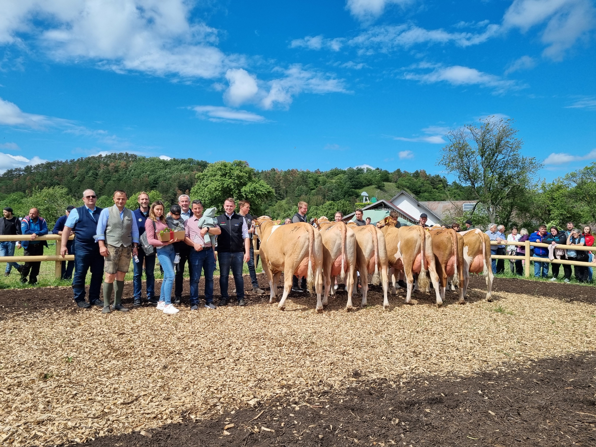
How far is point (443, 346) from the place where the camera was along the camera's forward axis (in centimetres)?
570

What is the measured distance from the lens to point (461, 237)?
8555 millimetres

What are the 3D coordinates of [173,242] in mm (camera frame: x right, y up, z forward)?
(-2338, -356, 7023)

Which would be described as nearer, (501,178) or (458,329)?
(458,329)

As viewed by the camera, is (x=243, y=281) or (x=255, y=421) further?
(x=243, y=281)

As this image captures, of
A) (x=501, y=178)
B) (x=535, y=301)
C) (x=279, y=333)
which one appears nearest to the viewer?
(x=279, y=333)

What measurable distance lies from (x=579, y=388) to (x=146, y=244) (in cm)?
688

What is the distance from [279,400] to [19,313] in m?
5.67

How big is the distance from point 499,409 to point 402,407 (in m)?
1.00

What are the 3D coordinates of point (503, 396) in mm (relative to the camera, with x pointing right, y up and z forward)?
(2285, -1923, 4164)

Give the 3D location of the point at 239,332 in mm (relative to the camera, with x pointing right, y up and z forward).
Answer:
(-928, -1737, 5969)

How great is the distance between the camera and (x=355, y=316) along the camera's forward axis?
713cm

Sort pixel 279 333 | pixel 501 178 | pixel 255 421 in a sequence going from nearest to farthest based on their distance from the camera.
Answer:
1. pixel 255 421
2. pixel 279 333
3. pixel 501 178

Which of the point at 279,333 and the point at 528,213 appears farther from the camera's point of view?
the point at 528,213

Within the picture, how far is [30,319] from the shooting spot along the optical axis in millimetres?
6496

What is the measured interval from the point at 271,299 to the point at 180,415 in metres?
4.62

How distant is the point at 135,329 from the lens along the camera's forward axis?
19.5 ft

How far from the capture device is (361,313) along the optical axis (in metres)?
7.35

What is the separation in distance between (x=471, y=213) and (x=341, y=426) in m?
37.2

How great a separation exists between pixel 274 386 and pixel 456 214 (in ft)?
131

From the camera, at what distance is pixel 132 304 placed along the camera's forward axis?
25.0ft

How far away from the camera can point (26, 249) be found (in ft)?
32.7

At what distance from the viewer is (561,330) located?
268 inches
